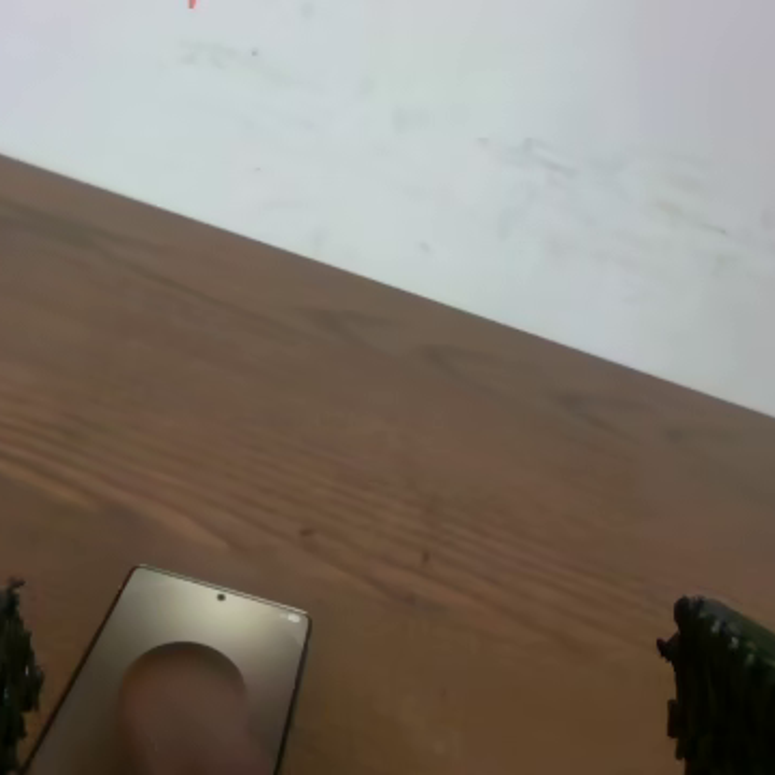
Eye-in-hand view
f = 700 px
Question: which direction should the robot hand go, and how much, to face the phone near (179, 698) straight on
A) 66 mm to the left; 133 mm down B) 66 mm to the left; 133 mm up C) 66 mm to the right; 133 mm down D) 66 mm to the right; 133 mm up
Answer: A) 66 mm to the left; 133 mm down

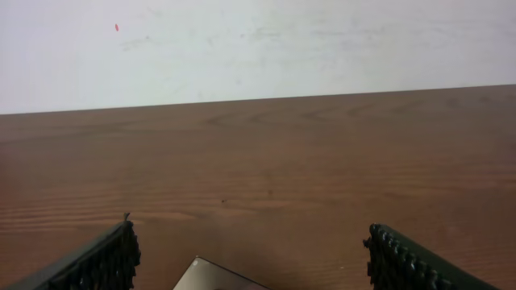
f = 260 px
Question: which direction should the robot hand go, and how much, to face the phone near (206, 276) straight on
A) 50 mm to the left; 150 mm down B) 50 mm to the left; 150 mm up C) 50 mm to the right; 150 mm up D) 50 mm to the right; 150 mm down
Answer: A) 50 mm to the left; 150 mm down

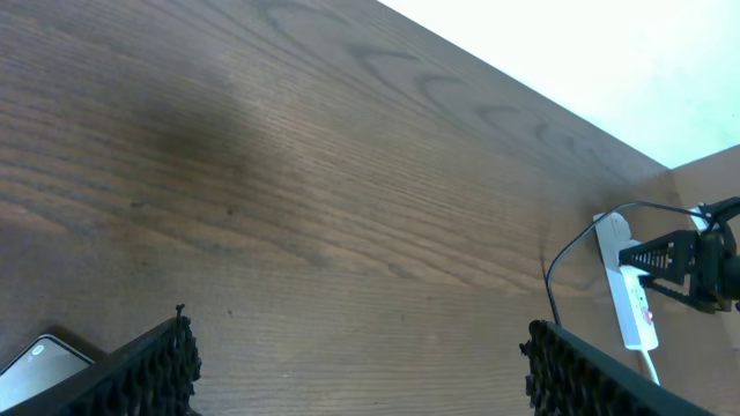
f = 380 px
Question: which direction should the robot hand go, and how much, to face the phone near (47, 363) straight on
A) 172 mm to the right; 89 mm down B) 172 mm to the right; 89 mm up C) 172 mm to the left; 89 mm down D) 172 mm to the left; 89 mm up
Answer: C) 172 mm to the left; 89 mm down

